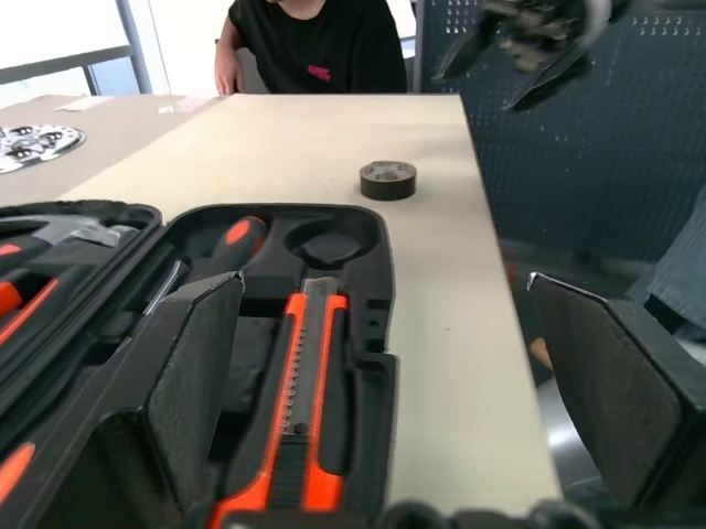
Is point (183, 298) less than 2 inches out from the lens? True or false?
False.

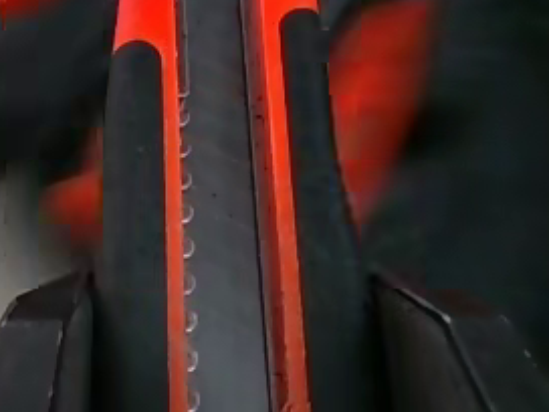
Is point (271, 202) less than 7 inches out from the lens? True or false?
True.

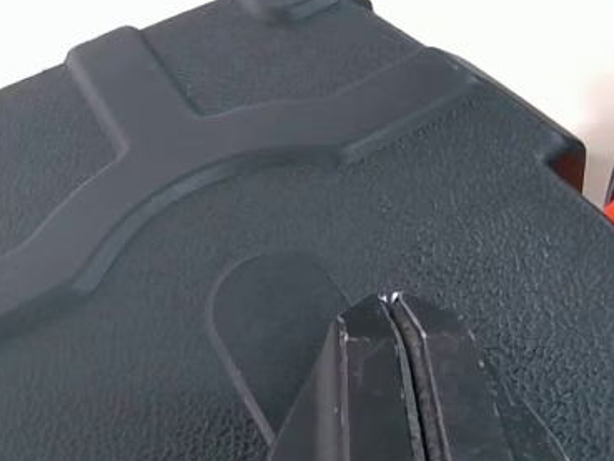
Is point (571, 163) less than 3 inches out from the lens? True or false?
False.

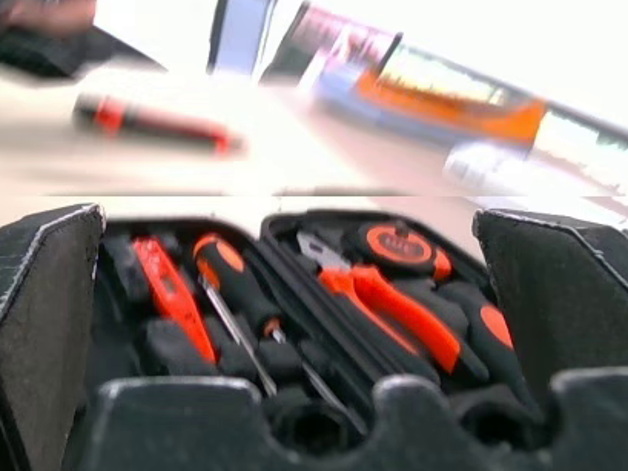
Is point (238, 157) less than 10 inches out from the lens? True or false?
False.

